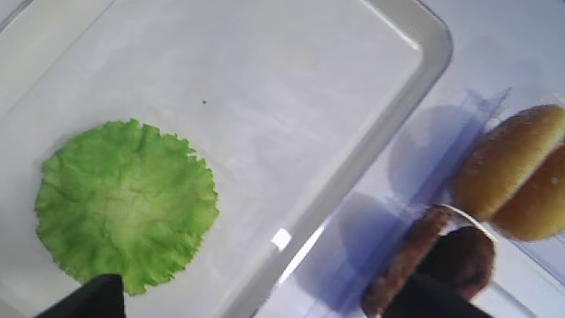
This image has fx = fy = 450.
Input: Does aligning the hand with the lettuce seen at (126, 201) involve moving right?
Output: nope
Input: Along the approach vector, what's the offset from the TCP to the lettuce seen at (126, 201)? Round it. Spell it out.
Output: eighteen centimetres
